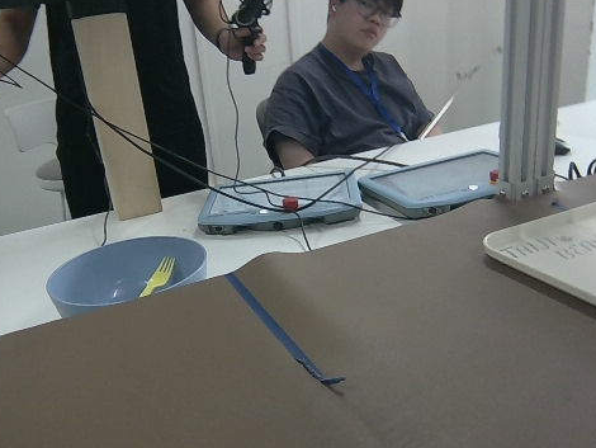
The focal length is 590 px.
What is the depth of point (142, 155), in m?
1.162
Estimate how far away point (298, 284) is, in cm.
60.2
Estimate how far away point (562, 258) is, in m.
0.578
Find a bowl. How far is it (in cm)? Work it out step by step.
Position in the image: (105, 277)
Endpoints: (47, 291), (205, 249)
Apparent size = sqrt((205 - 47)^2 + (291 - 249)^2) = 163 px
Real size: about 19.7 cm
Depth = focal length * real size / apparent size = 590 * 19.7 / 163 = 71.3 cm
